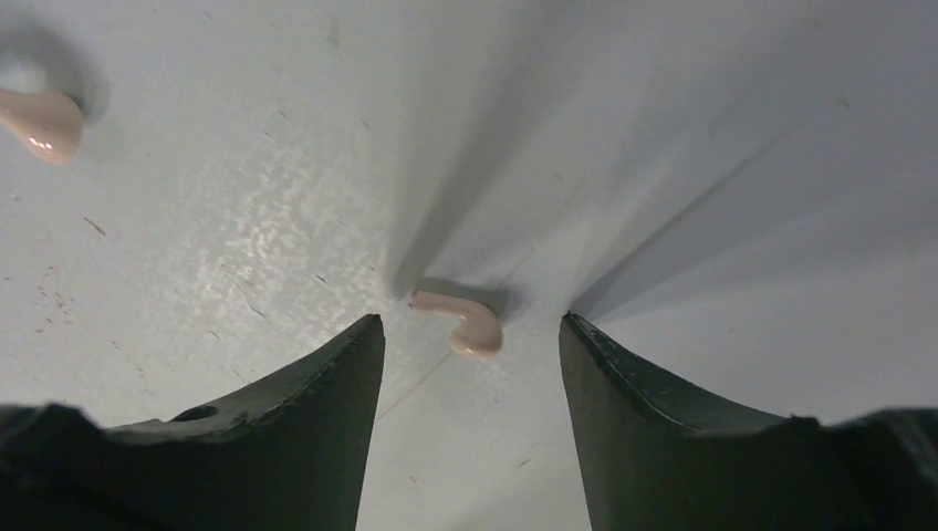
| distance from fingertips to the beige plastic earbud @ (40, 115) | 12 cm |
